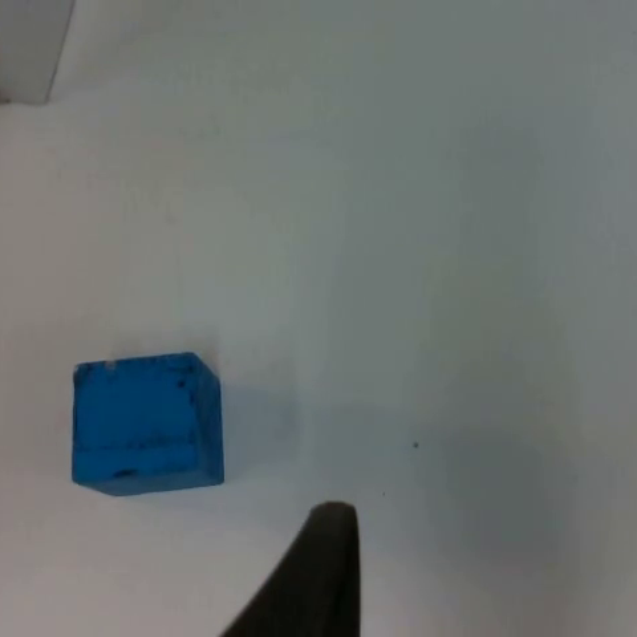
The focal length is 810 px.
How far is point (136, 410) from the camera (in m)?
0.329
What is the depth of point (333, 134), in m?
0.429
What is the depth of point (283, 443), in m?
0.376
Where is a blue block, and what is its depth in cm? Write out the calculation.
Position in the image: (146, 412)
Endpoints: (73, 427), (221, 421)
Apparent size = √((221 − 73)² + (427 − 421)²) = 148 px
Physical size ≈ 6.4 cm
Distance from the camera = focal length × physical size / apparent size = 810 × 6.4 / 148 = 35.0 cm
